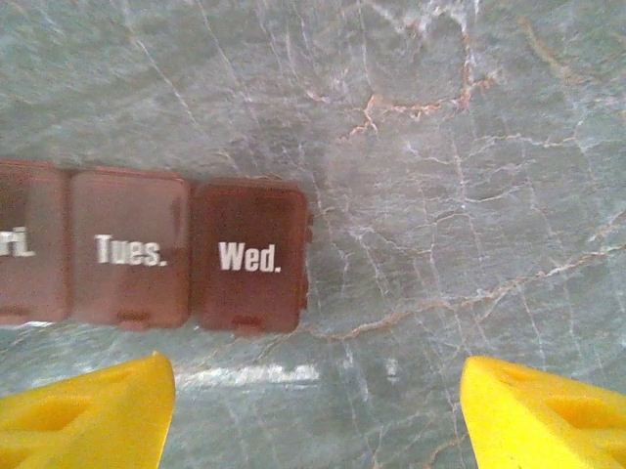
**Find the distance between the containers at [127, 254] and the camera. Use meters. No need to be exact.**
Somewhere near 0.09 m.

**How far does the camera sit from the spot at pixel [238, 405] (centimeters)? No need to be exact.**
The camera is 13 cm from the spot at pixel [238, 405].

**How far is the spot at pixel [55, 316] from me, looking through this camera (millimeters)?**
Roughly 94 mm.

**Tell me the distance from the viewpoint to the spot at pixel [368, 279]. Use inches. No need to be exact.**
Around 5 in.

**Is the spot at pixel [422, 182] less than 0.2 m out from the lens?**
yes

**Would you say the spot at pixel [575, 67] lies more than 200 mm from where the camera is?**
no

